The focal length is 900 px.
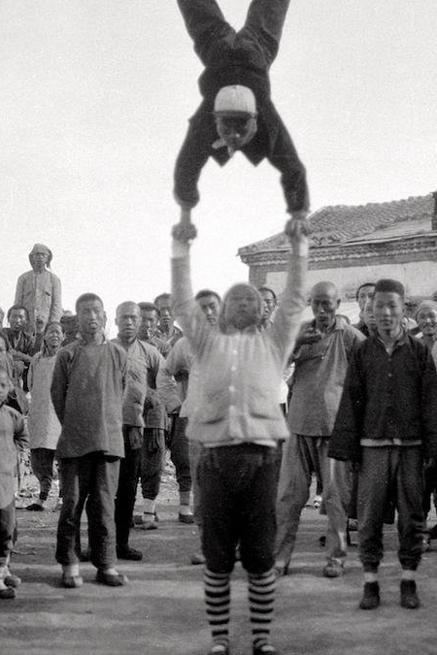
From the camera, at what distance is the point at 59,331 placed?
838 centimetres

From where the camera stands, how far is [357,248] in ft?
67.0

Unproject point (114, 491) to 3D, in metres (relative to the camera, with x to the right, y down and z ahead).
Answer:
(-0.66, 1.04, 5.79)

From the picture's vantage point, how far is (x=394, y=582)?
226 inches

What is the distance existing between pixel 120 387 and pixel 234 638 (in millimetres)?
1891

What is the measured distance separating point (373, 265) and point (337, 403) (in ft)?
49.4

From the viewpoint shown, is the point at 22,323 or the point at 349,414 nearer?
the point at 349,414

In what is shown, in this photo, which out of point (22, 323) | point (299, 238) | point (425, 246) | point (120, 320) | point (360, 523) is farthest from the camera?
point (425, 246)

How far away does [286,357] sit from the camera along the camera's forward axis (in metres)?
4.30

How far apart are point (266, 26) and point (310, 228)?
1037mm

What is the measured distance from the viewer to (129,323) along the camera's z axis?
7.07 meters

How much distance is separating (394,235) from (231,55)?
17.5 metres

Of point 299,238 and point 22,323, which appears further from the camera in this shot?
point 22,323

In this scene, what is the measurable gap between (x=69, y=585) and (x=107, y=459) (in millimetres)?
794

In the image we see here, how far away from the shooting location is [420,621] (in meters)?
4.90

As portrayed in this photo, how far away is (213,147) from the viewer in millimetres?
4350

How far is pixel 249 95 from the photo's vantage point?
4187 millimetres

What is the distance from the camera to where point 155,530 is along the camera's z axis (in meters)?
7.68

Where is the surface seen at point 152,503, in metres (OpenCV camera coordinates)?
(-0.58, 1.56, 8.07)

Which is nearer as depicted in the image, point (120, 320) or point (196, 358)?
point (196, 358)

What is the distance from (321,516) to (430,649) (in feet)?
12.5

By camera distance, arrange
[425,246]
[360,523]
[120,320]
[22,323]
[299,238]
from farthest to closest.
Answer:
[425,246] → [22,323] → [120,320] → [360,523] → [299,238]

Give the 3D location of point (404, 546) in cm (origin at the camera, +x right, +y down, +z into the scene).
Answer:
(105, 123, 512)
